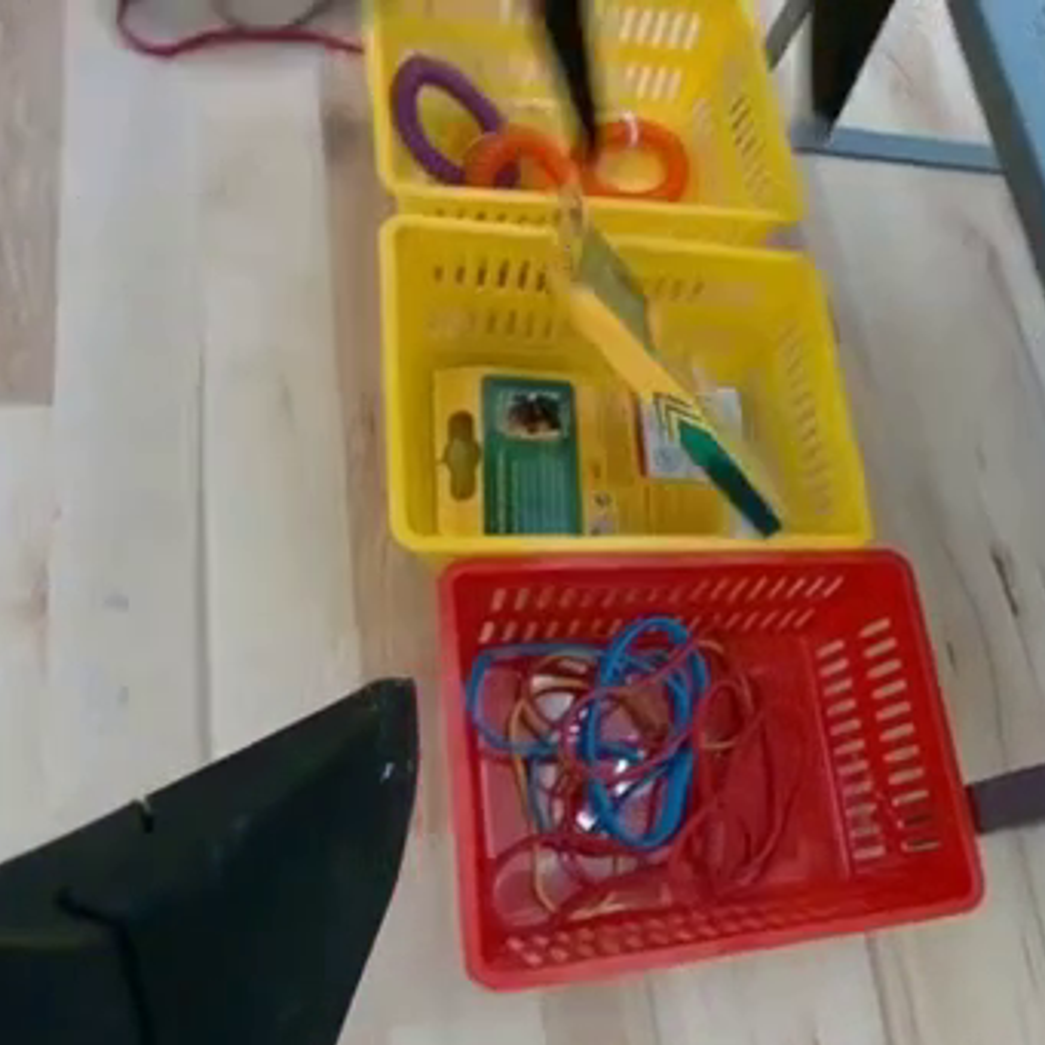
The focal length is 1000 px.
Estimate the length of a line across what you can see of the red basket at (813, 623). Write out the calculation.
Actual span ≈ 11.2 cm
Edge pixels: (694, 559), (725, 951)
Span in pixels = √((725 - 694)² + (951 - 559)²) = 393 px
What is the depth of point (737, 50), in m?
0.399
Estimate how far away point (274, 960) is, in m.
0.075
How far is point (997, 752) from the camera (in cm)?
37.8
